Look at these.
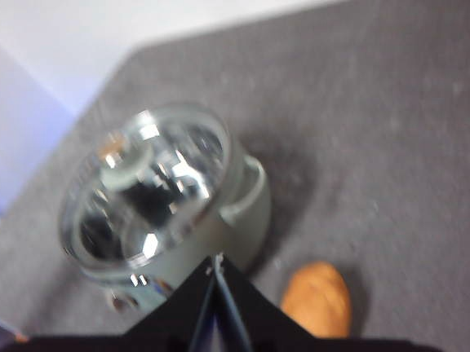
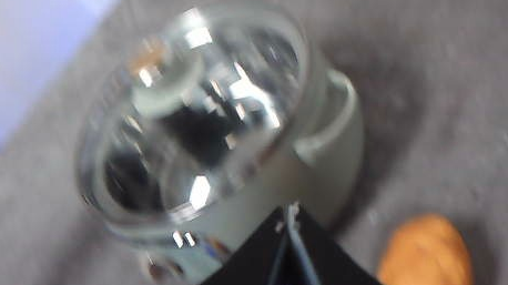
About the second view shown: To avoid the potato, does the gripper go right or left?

left

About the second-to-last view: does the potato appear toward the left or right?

right

